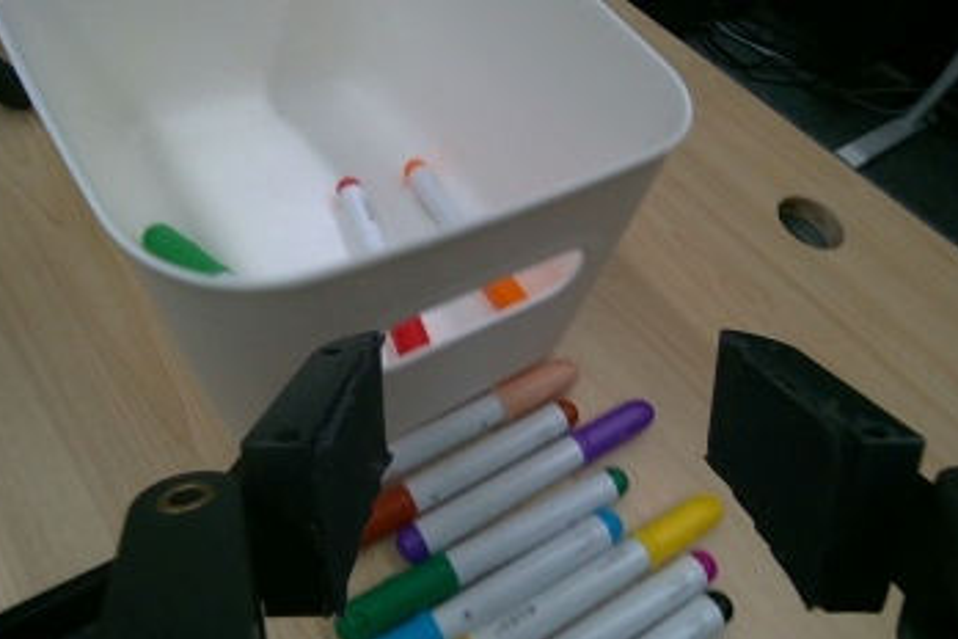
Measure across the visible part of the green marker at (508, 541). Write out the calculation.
Physical span ≈ 13.2 cm
Endpoints: (336, 631), (627, 480)
Span in the image = √((627 − 336)² + (631 − 480)²) = 328 px
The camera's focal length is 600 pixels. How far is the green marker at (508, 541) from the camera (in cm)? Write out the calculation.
Depth = focal length × physical span ÷ span in the image = 600 × 13.2 ÷ 328 = 24.1 cm
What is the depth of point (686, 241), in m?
0.38
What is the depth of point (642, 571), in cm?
24.7
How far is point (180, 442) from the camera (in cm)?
25.1
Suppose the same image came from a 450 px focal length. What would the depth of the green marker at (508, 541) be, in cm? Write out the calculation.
Depth = focal length × physical span ÷ span in the image = 450 × 13.2 ÷ 328 = 18.1 cm
